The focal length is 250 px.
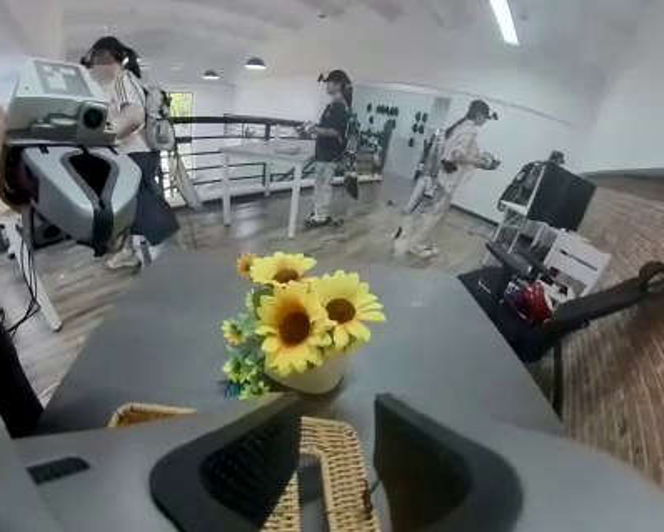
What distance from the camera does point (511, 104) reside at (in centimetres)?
321.7

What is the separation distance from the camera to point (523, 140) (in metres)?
3.32

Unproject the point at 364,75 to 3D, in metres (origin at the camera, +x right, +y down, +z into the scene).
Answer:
(0.544, -3.293, 3.759)

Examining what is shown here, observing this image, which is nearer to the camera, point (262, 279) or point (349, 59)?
point (262, 279)

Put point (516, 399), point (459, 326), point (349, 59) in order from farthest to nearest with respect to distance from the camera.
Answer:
point (349, 59), point (459, 326), point (516, 399)

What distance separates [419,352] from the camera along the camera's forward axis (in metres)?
0.42

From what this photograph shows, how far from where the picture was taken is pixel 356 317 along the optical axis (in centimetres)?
26.9

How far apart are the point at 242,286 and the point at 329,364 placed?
0.975 feet

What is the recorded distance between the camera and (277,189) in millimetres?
3714

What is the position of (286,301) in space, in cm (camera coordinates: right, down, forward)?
(-5.1, 3.9, 27.4)

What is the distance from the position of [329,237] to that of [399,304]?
213.6 centimetres

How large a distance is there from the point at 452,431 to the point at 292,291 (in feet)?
0.73

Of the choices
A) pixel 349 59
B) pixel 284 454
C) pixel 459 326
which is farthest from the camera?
pixel 349 59

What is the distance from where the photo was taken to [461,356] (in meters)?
0.42

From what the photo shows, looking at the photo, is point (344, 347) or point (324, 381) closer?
point (344, 347)

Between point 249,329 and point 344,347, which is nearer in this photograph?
point 344,347

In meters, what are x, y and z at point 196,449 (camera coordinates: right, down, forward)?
(-0.038, 0.050, 0.055)

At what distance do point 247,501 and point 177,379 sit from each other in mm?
314

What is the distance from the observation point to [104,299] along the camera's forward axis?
53.60 inches

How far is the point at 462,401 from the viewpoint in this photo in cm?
33.9

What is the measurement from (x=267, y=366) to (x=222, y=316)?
0.23m

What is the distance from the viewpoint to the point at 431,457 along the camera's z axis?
0.07 meters

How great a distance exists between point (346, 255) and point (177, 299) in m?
1.94
